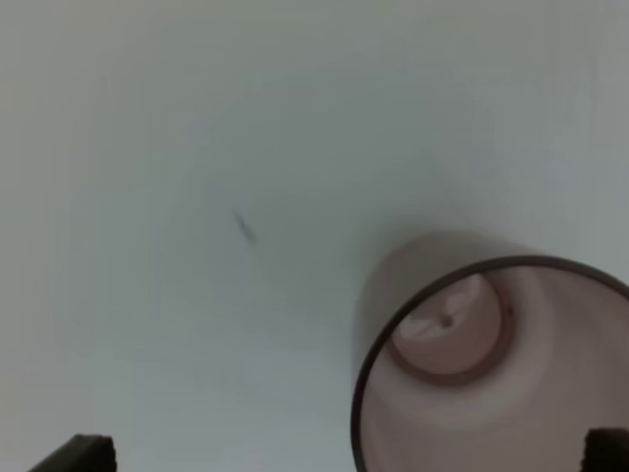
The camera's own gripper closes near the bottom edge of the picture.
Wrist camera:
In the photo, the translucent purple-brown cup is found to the right of the gripper.
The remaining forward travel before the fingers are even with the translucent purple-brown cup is 10.8 centimetres.
